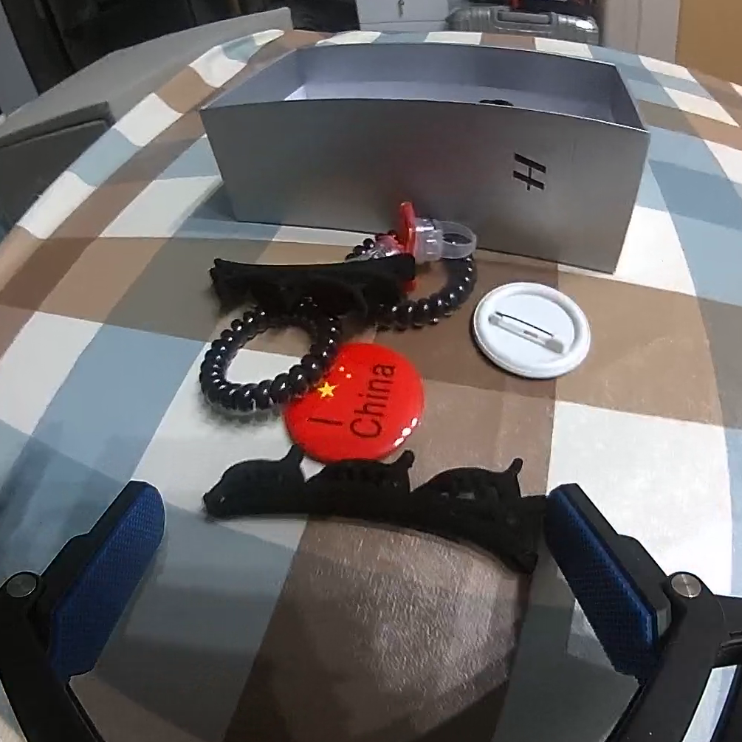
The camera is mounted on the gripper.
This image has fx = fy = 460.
> Which side of the black hair clip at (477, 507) is the inner side, facing the red badge, in the image, left or right?
left
> Pulling the grey box at (526, 148) toward the side edge of the photo it's closest to: right or left?
right
> If you edit the photo so the red badge and the black hair clip trade places, would the black hair clip then be on the left or right of the red badge?
left
